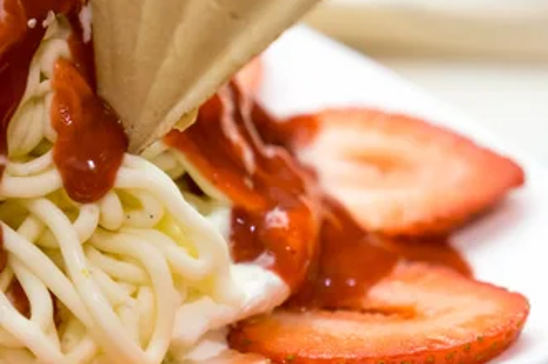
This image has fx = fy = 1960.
the sliced strawberry at pixel x=389, y=333 z distance from camera = 0.27 meters
pixel x=115, y=201 distance to camera = 0.26 meters
pixel x=164, y=224 camera distance = 0.27 meters
depth order pixel x=197, y=81 vs pixel x=374, y=196 - farther = pixel x=374, y=196
point-to-point distance pixel x=115, y=201–the sliced strawberry at pixel x=389, y=333 = 0.04 meters
